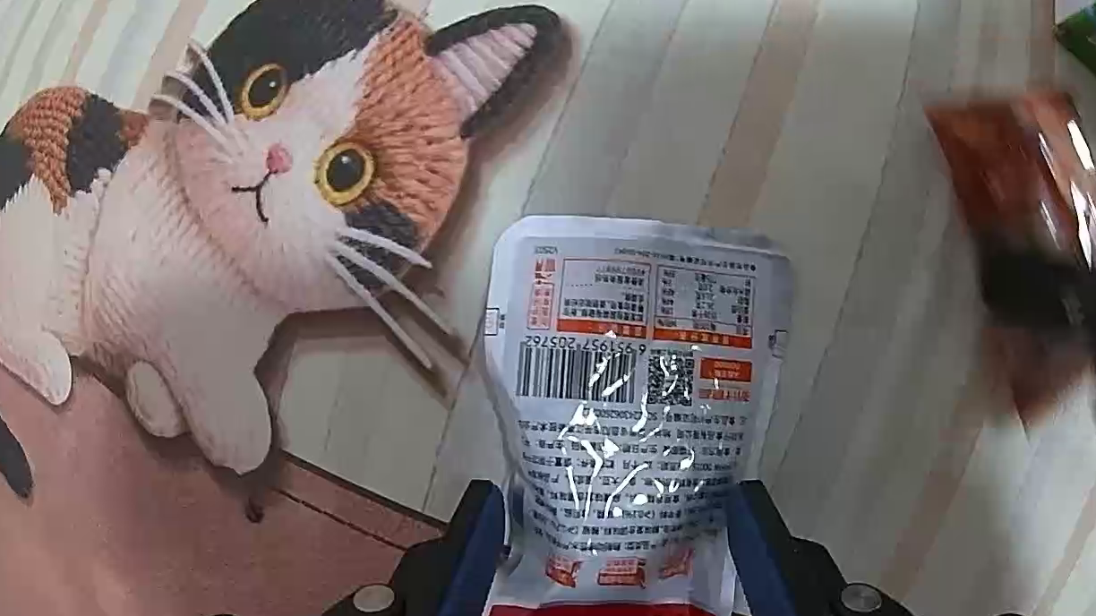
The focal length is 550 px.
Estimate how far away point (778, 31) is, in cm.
11.1
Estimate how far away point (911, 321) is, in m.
0.116
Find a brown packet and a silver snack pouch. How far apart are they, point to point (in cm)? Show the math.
Brown packet: at (1022, 170), depth ≈ 10.5 cm
Silver snack pouch: at (627, 422), depth ≈ 11.0 cm
Gap in the image plane ≈ 11.7 cm
Depth gap = 11.0 − 10.5 = 0.5 cm
Total distance = √(gap in the image plane² + depth gap²) = √(11.7² + 0.5²) = 11.7 cm
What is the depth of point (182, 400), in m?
0.111
